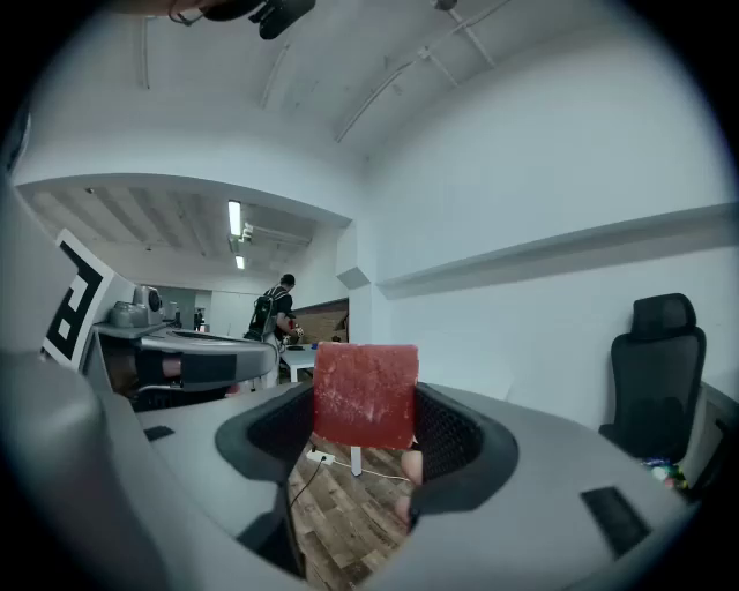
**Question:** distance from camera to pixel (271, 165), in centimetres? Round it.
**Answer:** The depth of pixel (271, 165) is 122 centimetres.

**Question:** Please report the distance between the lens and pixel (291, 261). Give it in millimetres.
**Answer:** In camera coordinates, pixel (291, 261) has a depth of 4664 millimetres.

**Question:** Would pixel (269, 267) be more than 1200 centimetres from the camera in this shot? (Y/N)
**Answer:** N

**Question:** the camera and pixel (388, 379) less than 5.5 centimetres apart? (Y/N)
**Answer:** N

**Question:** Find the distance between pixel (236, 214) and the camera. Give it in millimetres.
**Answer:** The range from the camera to pixel (236, 214) is 2295 millimetres.

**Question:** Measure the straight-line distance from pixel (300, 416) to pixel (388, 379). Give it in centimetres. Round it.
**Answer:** A straight line from pixel (300, 416) to pixel (388, 379) would be 6 centimetres long.

